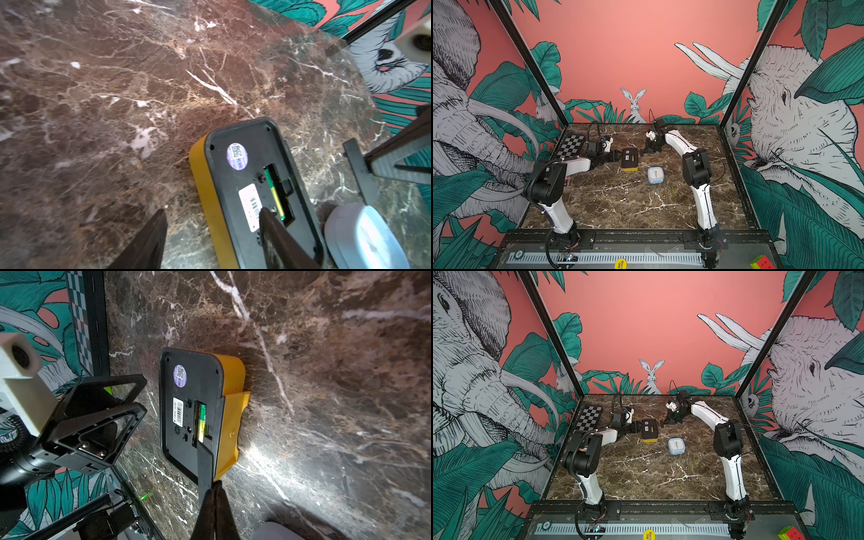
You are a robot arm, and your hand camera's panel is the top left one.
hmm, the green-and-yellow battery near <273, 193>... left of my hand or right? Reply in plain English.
That's right.
